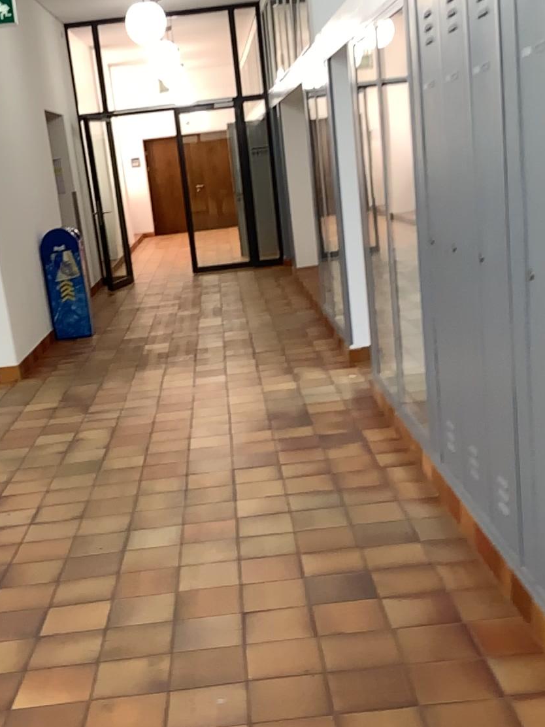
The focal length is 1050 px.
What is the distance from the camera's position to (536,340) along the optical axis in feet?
10.1

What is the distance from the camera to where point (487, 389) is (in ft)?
12.1

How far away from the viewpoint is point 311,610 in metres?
3.68

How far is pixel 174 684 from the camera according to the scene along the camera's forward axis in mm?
3239

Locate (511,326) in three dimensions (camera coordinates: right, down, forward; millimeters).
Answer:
(747, -115, 3301)

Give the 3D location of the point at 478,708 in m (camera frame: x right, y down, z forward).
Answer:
(0.58, 0.98, 2.94)

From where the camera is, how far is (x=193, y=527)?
181 inches

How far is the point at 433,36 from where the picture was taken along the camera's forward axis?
13.2 feet

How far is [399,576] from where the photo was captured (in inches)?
154

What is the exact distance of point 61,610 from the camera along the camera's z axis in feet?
12.7

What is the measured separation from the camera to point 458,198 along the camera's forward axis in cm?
384
